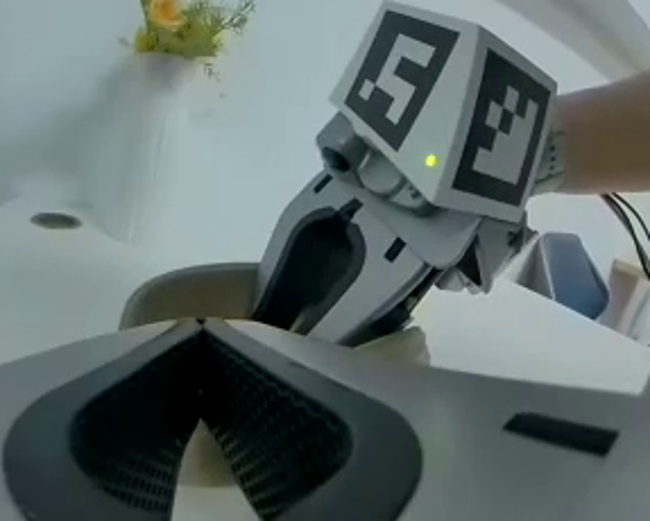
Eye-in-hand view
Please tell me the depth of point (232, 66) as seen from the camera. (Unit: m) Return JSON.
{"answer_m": 0.465}

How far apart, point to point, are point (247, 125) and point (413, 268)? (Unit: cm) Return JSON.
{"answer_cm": 44.2}

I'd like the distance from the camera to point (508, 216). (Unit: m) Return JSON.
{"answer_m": 0.145}

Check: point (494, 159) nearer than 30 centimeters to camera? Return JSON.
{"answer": true}

